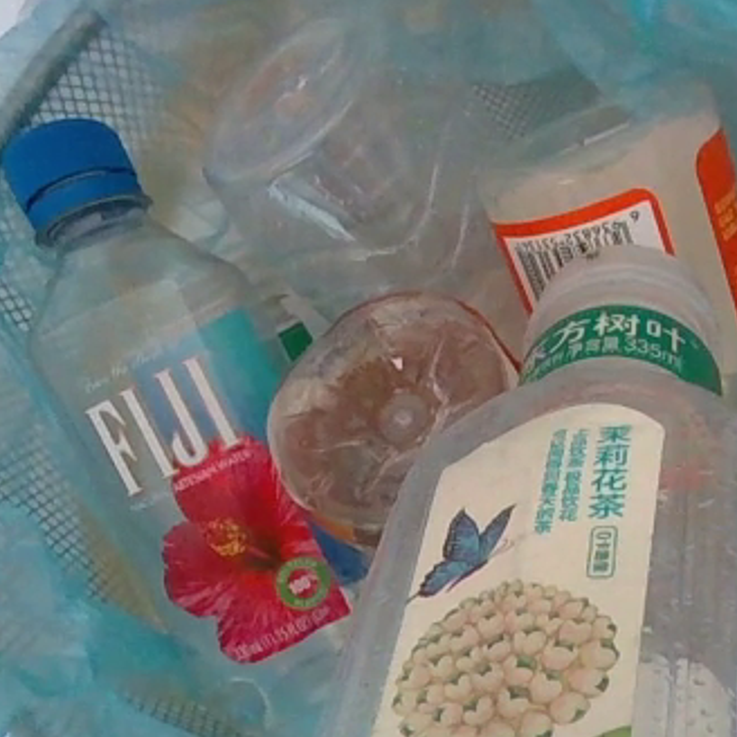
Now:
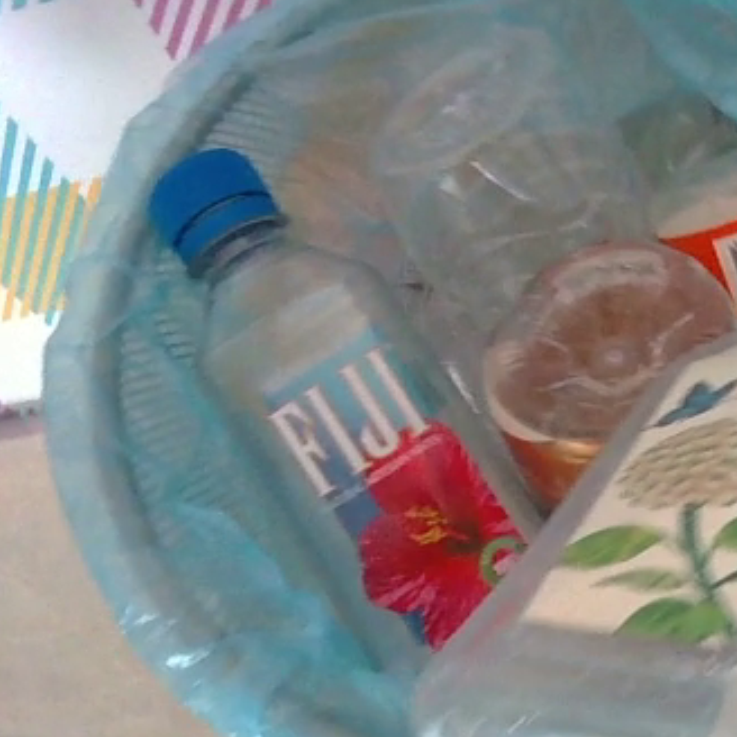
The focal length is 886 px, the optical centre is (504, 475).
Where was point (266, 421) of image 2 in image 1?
[83, 415]
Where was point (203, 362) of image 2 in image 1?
[31, 346]
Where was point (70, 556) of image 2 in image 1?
out of view
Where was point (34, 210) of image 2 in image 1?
out of view
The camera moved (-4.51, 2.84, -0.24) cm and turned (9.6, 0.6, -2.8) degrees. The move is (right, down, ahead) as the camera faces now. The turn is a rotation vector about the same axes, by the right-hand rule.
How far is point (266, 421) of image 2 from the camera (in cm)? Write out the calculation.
In image 1: (83, 415)
Lens distortion: small
Without the rotation = (83, 415) rotated by (-9.6, -0.6, 2.8) degrees = (71, 543)
Parallax in x = 71 - 266 = -195 px
Pixels from centre = 71 - 504 = -433 px
Depth = (focal length · move right - pixels from centre · move ahead) / parallax = (886 · (-4.51) - (-433) · (-0.24)) / (-195) = (-3995.86 - 103.92) / (-195) = -4099.78 / (-195) = 21.0 cm
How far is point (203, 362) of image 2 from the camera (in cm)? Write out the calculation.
In image 1: (31, 346)
Lens distortion: small
Without the rotation = (31, 346) rotated by (-9.6, -0.6, 2.8) degrees = (28, 472)
Parallax in x = 28 - 203 = -175 px
Pixels from centre = 28 - 504 = -476 px
Depth = (focal length · move right - pixels from centre · move ahead) / parallax = (886 · (-4.51) - (-476) · (-0.24)) / (-175) = (-3995.86 - 114.24) / (-175) = -4110.1 / (-175) = 23.5 cm
